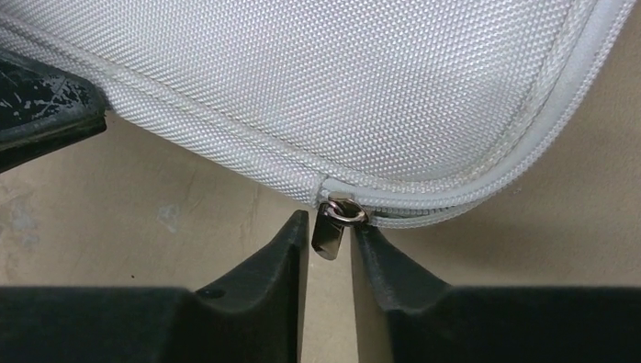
Pixel (55, 50) lies at roughly 14 cm from the camera.
Pixel (231, 20) lies at roughly 12 cm from the camera.
Of pixel (416, 359) and pixel (206, 179), the more distant from the viewpoint is pixel (206, 179).
From the look of it, pixel (89, 165) is 25 cm from the camera.
The direct distance between pixel (351, 185) and pixel (55, 50) works out to 11 cm.
